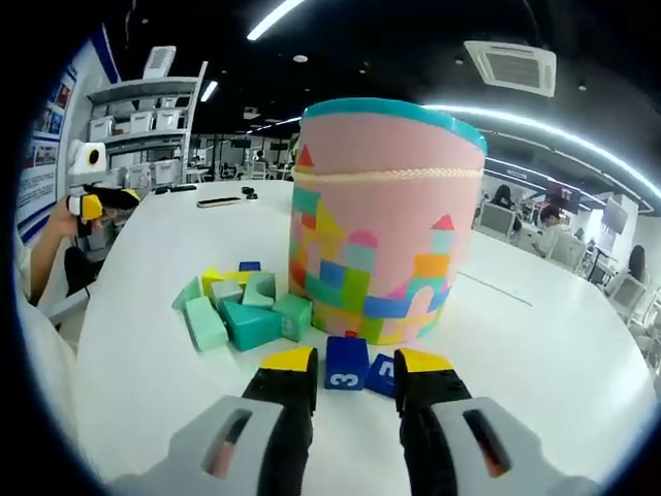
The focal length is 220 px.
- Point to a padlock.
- I don't see the padlock anywhere in the frame.
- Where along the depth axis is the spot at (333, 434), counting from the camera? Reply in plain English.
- Maybe 10.2 cm.
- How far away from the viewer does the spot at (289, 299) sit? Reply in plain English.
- 18.8 cm from the camera.
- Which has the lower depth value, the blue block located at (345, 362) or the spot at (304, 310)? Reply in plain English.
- The blue block located at (345, 362), it seems.
